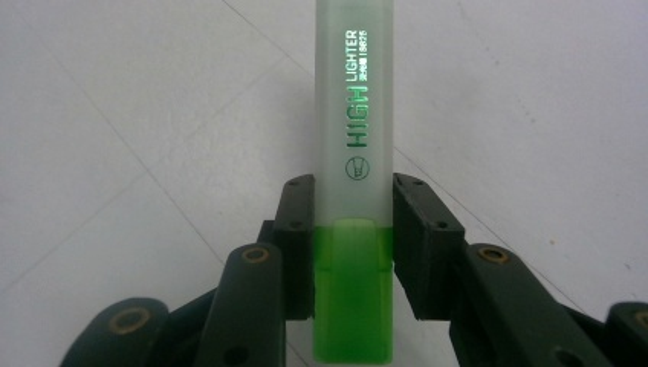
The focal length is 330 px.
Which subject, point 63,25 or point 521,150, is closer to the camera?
point 521,150

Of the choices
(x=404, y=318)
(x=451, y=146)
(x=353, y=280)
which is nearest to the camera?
(x=353, y=280)

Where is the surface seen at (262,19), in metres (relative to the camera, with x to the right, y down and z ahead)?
(-0.034, -0.092, 0.186)

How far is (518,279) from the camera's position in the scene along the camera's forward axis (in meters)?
0.06

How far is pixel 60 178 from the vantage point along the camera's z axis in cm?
16.5

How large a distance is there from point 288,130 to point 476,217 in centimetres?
9.7

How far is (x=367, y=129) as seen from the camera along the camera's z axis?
84mm

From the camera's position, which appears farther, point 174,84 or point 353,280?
point 174,84

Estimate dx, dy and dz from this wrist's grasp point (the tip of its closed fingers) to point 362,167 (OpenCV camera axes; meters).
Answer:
(0.001, -0.010, -0.029)

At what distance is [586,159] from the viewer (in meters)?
0.15

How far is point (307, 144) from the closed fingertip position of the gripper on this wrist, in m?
0.06

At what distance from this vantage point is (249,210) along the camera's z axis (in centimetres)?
15.5

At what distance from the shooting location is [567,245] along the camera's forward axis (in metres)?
0.14

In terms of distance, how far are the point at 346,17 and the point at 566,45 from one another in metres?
0.15

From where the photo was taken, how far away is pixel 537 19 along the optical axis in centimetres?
17.7

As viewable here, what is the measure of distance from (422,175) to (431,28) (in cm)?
8.4

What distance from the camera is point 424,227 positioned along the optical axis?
0.07 m

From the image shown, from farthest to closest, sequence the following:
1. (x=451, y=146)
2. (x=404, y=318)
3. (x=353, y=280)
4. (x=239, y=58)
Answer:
(x=239, y=58) > (x=451, y=146) > (x=404, y=318) > (x=353, y=280)

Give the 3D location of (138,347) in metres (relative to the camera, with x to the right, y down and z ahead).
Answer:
(-0.028, 0.025, 0.051)

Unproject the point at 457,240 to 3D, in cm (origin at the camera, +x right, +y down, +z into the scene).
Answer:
(2.9, 1.3, 7.2)

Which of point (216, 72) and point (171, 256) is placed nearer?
point (171, 256)

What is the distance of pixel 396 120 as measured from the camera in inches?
6.47

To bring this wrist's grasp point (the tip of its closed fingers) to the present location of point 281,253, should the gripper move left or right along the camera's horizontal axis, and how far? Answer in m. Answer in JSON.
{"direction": "left", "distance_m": 0.018}

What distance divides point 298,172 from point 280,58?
0.07m

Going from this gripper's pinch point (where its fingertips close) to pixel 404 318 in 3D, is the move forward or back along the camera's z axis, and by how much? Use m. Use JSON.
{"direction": "forward", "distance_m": 0.026}

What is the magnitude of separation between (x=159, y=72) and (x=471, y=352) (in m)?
0.19
